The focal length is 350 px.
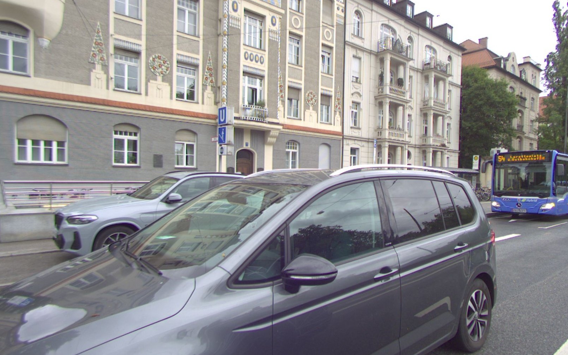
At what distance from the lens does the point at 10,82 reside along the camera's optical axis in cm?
1579

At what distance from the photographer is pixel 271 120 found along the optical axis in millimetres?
23377

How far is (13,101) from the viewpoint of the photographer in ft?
52.1

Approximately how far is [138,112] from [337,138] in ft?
50.1

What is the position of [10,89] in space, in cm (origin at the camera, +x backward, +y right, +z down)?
(-1568, -1166, -360)

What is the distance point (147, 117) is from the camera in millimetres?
19333

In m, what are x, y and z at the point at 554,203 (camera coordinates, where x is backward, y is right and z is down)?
(-13.95, 11.14, 1.04)

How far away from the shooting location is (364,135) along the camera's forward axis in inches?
1199

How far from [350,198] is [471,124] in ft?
143

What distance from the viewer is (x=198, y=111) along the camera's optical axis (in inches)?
825

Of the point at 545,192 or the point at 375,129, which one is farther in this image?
the point at 375,129

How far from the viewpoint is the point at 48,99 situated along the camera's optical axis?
1652 centimetres

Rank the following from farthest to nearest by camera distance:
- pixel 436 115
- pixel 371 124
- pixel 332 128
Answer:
pixel 436 115 > pixel 371 124 > pixel 332 128

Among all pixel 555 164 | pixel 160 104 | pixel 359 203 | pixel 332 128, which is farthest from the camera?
pixel 332 128

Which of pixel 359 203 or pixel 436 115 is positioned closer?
pixel 359 203

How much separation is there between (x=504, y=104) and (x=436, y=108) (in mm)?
9691

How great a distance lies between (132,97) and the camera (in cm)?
1880

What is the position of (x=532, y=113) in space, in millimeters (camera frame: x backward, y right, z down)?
(-56569, 41190, -10177)

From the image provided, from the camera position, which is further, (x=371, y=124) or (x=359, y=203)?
(x=371, y=124)

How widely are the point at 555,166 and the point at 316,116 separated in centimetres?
1608

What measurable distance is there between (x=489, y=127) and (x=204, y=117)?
33.9 m

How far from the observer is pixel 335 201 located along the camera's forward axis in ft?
8.49

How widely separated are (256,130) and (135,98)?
25.1 ft
